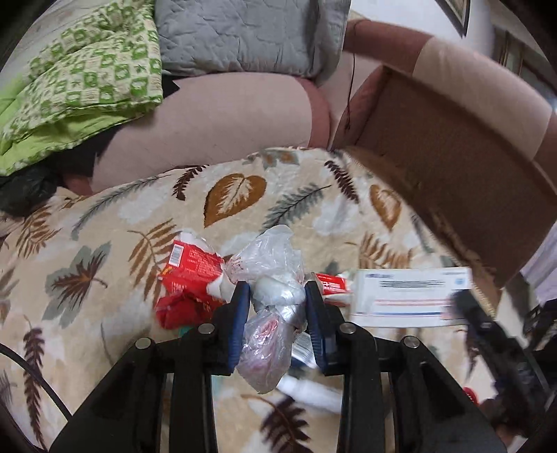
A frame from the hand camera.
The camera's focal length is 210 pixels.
- pixel [109, 246] depth value (centimetres): 27.4
- proximity winner pixel [210, 408] vs pixel [328, 76]: pixel [210, 408]
- sensor-to-pixel [355, 71] distance (centimetres): 53.4
- estimated 3D distance, pixel [225, 137] to pixel [255, 346] (centimetres): 49.0
- pixel [276, 150] depth beyond pixel [255, 346] (centimetres): 45.5
